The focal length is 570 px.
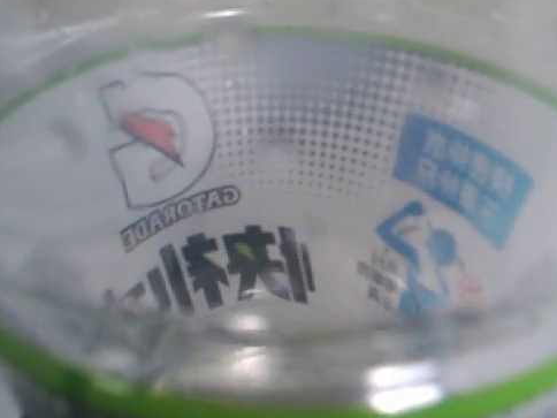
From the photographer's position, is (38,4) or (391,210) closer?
(391,210)

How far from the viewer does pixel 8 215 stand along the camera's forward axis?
0.237 m

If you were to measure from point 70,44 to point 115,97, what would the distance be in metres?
0.051

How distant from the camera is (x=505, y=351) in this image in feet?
0.740

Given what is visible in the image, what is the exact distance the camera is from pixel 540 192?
11.00 inches

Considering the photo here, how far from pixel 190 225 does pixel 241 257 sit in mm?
27

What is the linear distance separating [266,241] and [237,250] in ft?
0.045

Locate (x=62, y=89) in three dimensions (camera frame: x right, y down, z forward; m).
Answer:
(-0.107, -0.059, 0.282)

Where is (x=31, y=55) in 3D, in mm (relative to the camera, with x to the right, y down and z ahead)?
(-128, -80, 296)

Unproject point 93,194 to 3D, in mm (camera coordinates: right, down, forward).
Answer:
(-81, -7, 249)

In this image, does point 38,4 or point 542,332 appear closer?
point 542,332

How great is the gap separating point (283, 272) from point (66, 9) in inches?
8.03

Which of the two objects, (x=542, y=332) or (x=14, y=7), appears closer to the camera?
(x=542, y=332)

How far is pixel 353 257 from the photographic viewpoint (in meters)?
0.250

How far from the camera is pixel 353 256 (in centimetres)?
25.0

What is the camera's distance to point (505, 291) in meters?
0.245

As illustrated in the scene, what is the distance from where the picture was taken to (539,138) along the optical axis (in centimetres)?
29.9

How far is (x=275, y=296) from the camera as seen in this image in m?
0.234

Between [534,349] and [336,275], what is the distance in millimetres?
83

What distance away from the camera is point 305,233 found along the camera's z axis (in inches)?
9.96

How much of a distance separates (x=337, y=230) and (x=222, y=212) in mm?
52
